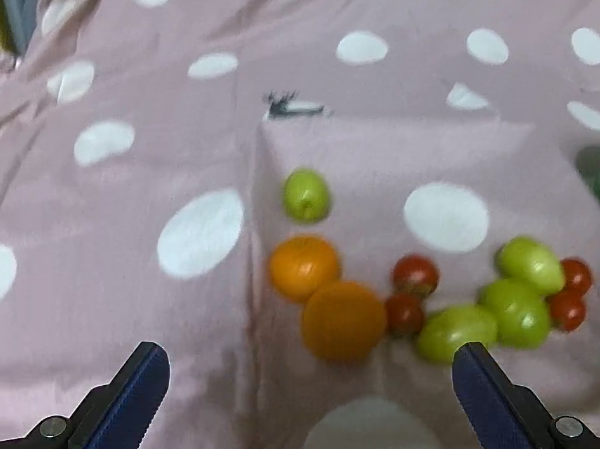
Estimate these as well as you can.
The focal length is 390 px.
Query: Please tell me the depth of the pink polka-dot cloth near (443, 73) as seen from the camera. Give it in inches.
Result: 18.0 inches
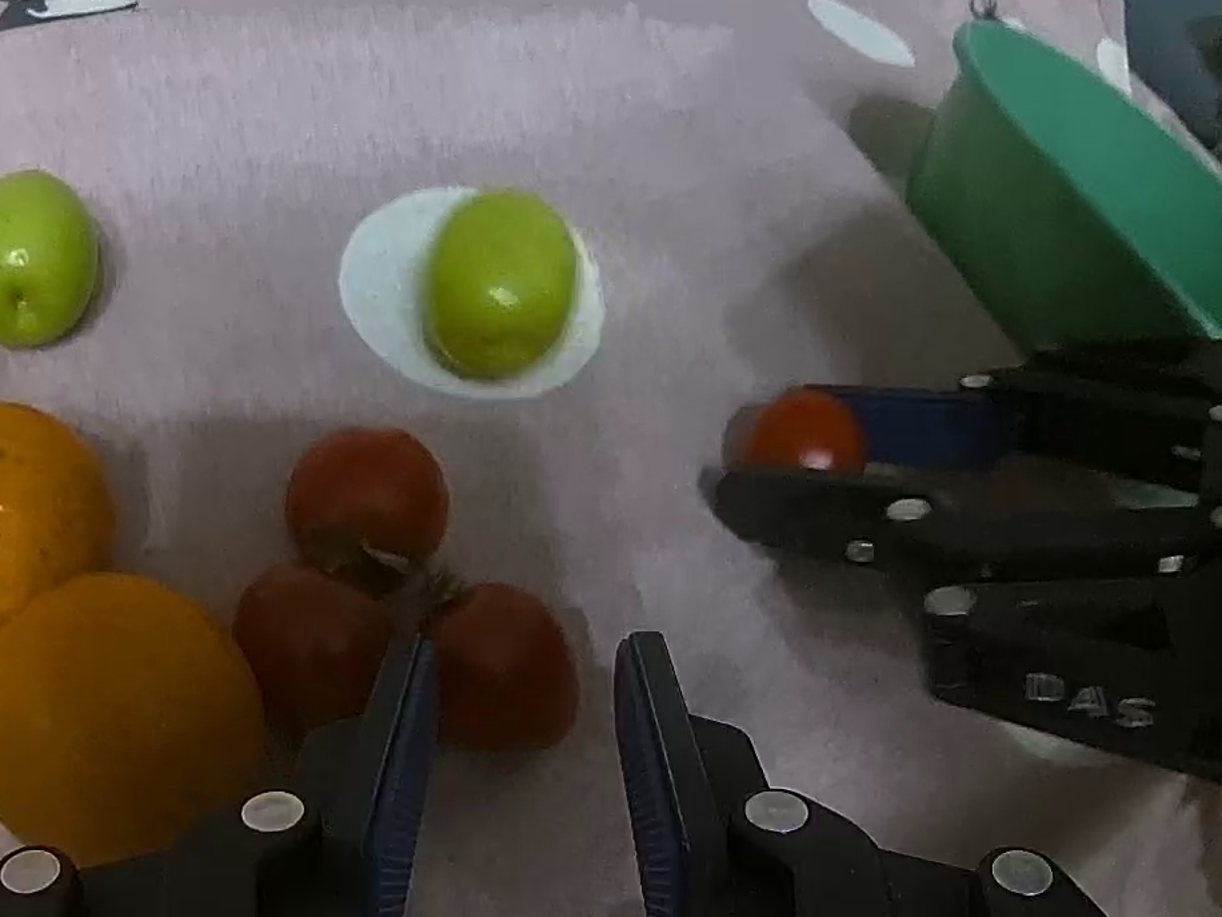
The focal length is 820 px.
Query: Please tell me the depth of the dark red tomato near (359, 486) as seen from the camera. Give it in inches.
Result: 5.5 inches
